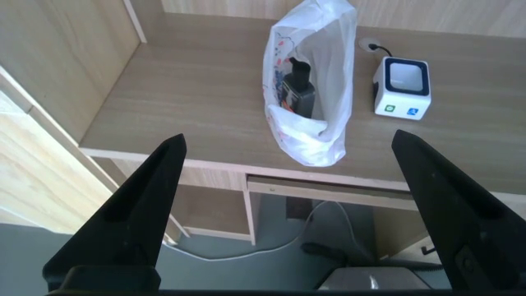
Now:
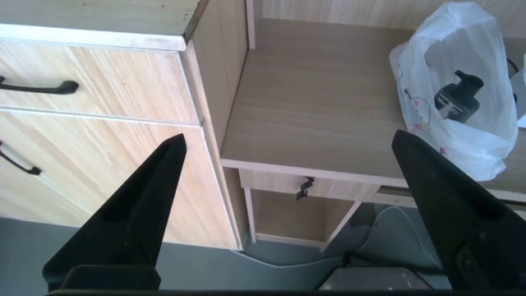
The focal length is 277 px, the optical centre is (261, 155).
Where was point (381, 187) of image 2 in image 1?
[248, 175]
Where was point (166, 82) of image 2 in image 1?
out of view
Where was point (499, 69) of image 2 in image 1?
[346, 56]
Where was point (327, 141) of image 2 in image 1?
[188, 129]
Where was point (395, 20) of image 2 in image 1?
hidden
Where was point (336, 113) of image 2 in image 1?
[206, 102]
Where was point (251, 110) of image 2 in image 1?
[123, 101]
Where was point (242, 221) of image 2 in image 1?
hidden
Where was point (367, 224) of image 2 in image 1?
[304, 217]
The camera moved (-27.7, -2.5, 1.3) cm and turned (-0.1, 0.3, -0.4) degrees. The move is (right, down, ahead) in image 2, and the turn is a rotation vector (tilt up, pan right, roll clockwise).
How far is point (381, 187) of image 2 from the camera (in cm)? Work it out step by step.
Same point in image 1: (248, 175)
Lens distortion: small
Corrected for the turn = (248, 175) rotated by (0.1, -0.3, 0.4) degrees = (246, 174)
Shift in x = 246 − 381 = -135 px
Pixels from centre = 246 − 261 = -15 px
Depth = (focal length × move right − pixels from centre × move ahead) / shift = (277 × (-27.7) − (-15) × 1.3) / (-135) = (-7672.9 − (-19.5)) / (-135) = -7653.4 / (-135) = 56.7 cm
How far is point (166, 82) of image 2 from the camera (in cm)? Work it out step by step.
Same point in image 1: out of view, so can't triangulate
Depth ≈ 34.4 cm
